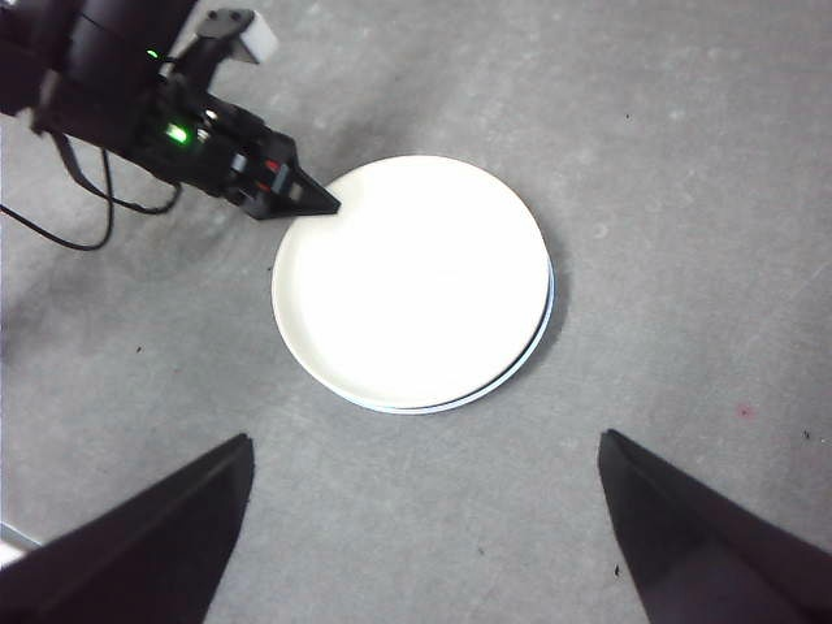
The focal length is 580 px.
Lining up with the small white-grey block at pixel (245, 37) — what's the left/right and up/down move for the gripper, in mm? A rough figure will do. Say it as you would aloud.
One hundred fifteen millimetres left, ninety-eight millimetres up
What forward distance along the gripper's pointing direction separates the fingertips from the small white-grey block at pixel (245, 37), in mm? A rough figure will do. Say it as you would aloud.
Three hundred six millimetres
